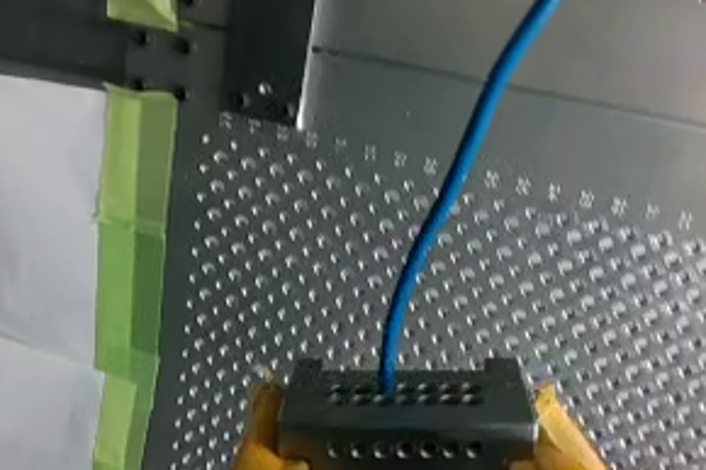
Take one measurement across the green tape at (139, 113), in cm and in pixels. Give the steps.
Actual size ≈ 4.9 cm
Edges: (99, 336), (160, 340)
Size in the image = sqrt((160 - 99)^2 + (340 - 336)^2) = 61 px
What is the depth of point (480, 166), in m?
0.461
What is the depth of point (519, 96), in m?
0.444
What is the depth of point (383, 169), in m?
0.475
